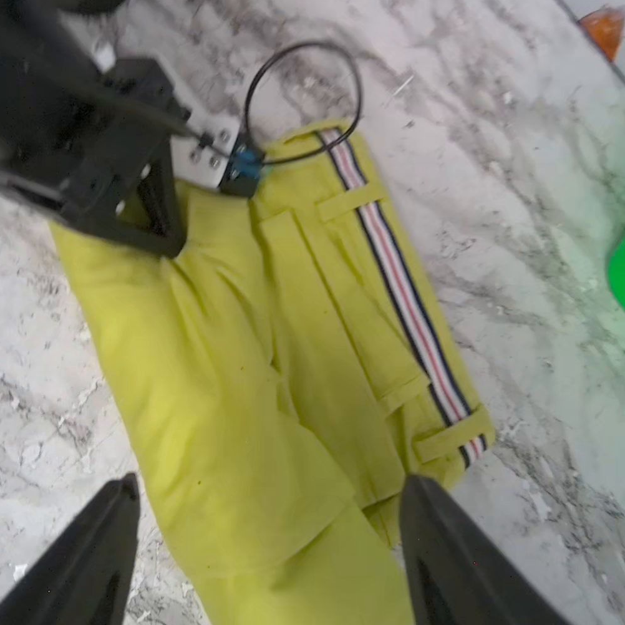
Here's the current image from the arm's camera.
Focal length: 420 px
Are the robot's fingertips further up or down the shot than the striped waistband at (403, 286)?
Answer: down
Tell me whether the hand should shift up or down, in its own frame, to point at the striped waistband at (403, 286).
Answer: down
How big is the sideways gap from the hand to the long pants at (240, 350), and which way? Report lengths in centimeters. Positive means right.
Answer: -1.0
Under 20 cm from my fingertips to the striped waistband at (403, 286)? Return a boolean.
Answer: false
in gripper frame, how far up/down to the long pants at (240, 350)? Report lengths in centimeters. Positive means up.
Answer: -5.8
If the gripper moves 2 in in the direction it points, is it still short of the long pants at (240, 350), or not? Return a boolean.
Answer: true
